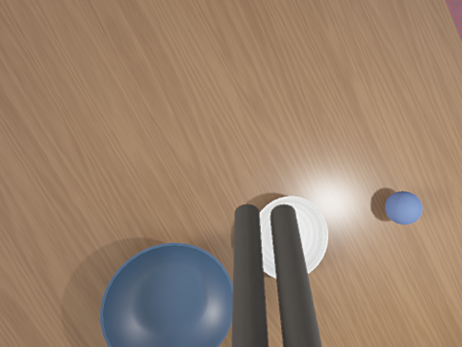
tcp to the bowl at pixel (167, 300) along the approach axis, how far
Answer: 121 mm
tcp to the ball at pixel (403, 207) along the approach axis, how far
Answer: 218 mm
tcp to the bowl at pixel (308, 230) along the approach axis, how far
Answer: 202 mm
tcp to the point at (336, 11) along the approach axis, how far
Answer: 396 mm
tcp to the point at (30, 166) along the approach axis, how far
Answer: 189 mm
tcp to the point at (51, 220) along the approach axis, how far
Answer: 158 mm
